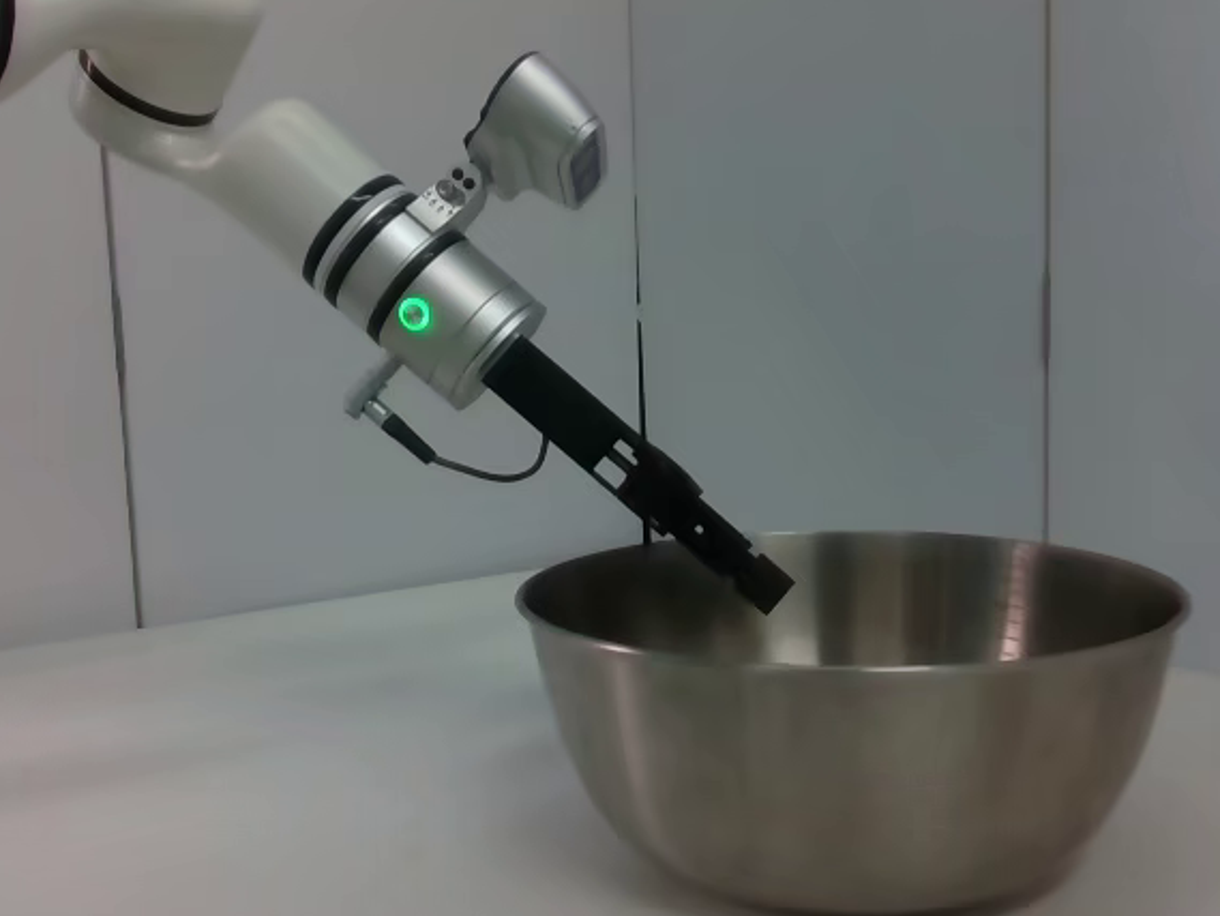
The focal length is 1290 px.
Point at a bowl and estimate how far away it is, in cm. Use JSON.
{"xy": [910, 741], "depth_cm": 35.9}
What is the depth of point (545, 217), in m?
0.987
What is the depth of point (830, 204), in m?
0.840
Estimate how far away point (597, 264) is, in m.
1.017
